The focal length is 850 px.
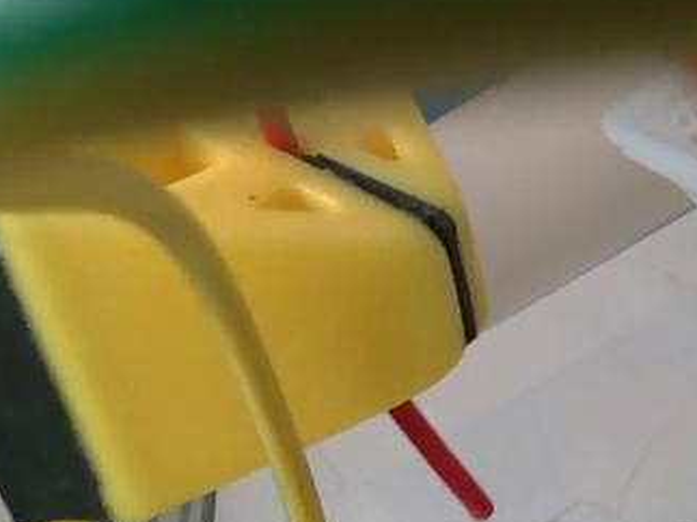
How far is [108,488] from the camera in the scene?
7.9 cm

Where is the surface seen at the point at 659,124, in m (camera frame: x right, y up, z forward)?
(0.191, 0.084, 0.512)

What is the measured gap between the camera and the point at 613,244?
0.600 m

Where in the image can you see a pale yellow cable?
(290, 477)

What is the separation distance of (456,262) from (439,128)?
1.813 ft

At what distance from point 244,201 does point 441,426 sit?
48.1cm

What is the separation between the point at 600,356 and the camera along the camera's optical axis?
50.4 centimetres

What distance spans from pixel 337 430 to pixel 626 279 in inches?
20.04

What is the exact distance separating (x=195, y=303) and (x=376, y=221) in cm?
1.7

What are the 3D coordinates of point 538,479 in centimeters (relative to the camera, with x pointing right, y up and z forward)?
(10.3, -11.8, 45.2)

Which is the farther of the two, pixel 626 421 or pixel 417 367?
pixel 626 421

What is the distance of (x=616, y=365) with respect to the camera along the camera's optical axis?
1.612ft

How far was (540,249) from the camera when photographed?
0.653 metres

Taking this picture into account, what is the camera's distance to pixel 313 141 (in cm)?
8.4

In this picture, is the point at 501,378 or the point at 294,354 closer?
the point at 294,354

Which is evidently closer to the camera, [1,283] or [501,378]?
[1,283]

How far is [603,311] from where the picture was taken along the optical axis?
0.539 m

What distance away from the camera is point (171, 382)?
75mm
